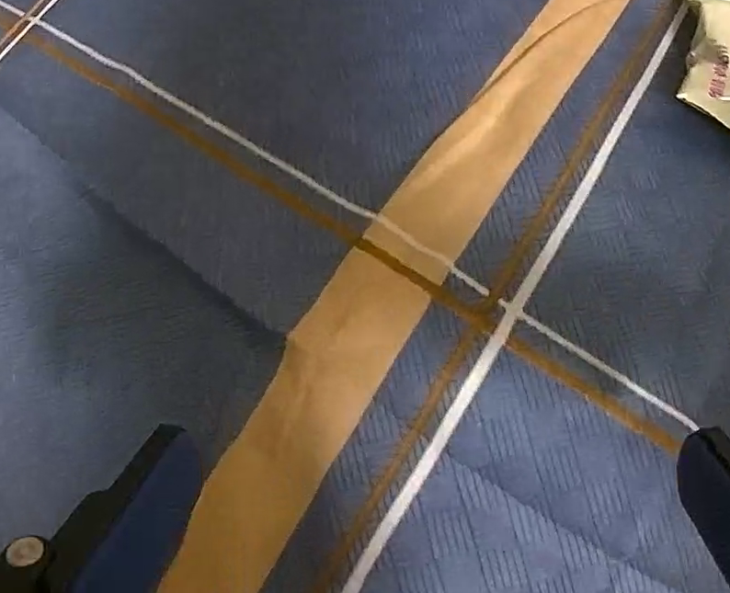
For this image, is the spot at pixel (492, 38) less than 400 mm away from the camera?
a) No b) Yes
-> b)
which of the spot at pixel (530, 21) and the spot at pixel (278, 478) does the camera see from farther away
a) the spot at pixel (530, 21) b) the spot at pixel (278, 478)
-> a)
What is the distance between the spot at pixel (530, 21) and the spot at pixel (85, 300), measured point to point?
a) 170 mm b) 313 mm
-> a)
